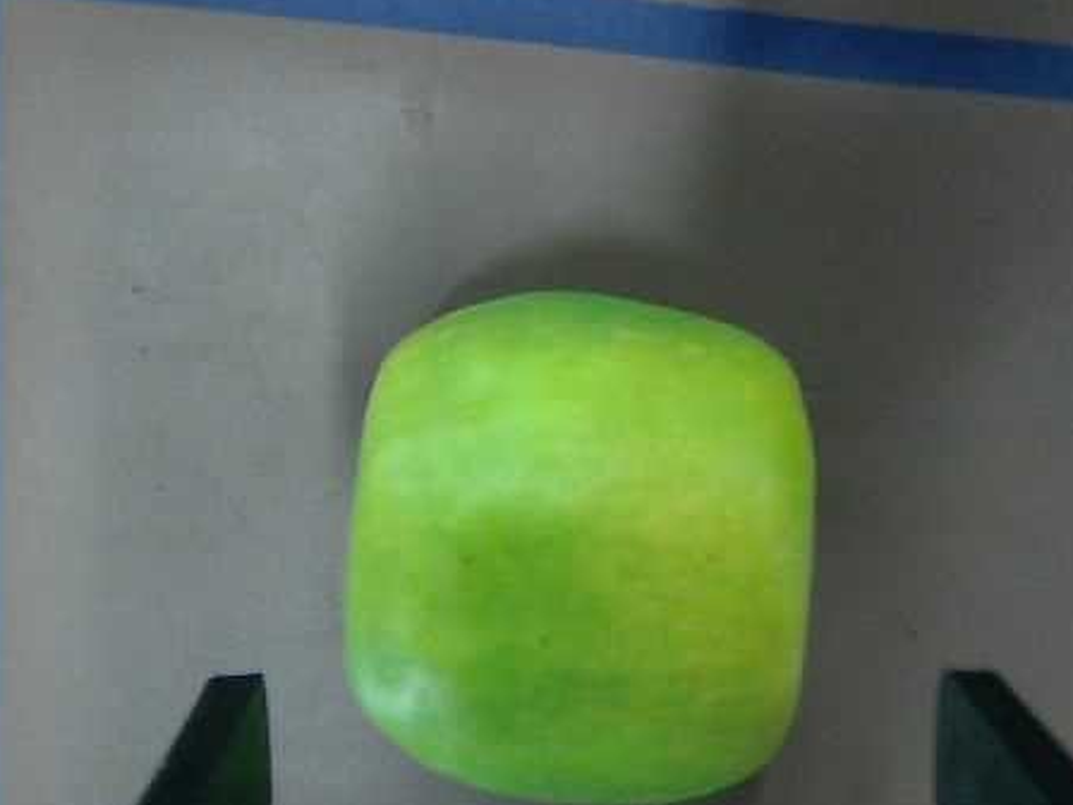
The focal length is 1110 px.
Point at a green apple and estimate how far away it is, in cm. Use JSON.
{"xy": [580, 537], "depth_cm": 14.5}
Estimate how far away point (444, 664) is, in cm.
14.9
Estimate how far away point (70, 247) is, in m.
0.208
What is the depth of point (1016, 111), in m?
0.200
